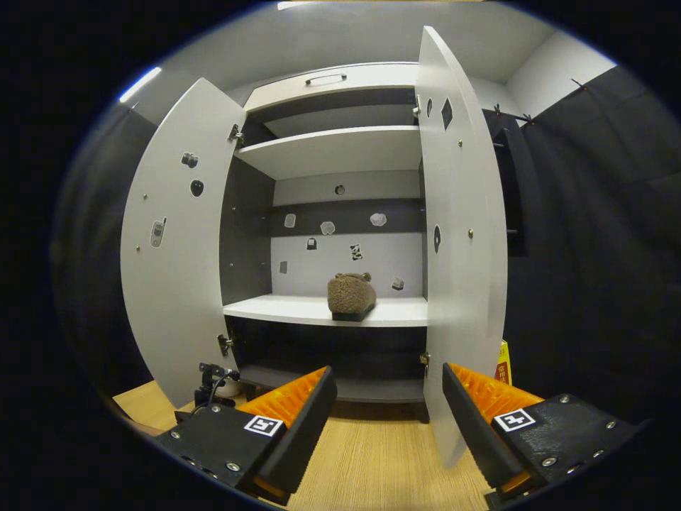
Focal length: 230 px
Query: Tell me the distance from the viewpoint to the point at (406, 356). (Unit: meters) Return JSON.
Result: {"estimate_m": 0.576}
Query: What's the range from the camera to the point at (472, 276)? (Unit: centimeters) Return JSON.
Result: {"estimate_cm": 16.2}
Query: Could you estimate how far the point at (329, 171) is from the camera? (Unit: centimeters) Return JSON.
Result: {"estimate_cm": 69.8}
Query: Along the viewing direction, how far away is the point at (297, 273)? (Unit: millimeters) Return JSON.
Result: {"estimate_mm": 745}
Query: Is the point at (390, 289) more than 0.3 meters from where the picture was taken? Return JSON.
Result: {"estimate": true}
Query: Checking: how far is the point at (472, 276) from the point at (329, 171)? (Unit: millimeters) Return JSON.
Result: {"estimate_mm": 649}
